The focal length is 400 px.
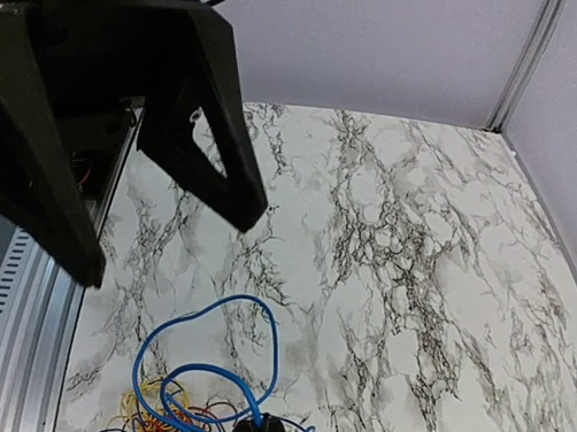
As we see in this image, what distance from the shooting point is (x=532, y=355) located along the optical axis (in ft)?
1.399

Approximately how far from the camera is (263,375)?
378mm

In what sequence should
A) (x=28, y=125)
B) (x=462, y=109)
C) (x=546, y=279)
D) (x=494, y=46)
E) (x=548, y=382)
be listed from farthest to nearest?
(x=462, y=109) → (x=494, y=46) → (x=546, y=279) → (x=548, y=382) → (x=28, y=125)

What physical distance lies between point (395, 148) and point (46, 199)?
626 millimetres

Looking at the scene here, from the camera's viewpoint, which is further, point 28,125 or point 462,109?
point 462,109

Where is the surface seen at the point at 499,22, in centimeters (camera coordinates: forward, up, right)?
(63.1, 37.3, 41.0)

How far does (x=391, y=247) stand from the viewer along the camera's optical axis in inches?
20.01

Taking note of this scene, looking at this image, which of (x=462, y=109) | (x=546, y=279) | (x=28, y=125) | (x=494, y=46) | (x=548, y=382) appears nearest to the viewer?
(x=28, y=125)

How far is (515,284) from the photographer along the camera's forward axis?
49.8 centimetres

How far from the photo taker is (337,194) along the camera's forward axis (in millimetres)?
557

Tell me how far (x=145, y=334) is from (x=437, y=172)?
505 mm

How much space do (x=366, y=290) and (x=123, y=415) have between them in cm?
30.3

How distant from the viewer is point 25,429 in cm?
29.4

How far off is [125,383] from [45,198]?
333 mm

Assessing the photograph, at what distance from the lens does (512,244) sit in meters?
0.547

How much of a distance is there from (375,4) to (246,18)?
0.740 feet

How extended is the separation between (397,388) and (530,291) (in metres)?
0.269

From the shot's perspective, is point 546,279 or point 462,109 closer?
point 546,279

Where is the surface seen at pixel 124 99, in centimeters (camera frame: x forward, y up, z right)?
(15.0, 4.9, -6.7)

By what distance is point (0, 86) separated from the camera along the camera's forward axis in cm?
7.6

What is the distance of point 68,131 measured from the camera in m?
0.133

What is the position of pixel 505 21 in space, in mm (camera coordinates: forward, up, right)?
(627, 376, 422)

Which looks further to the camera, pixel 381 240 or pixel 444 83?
pixel 444 83
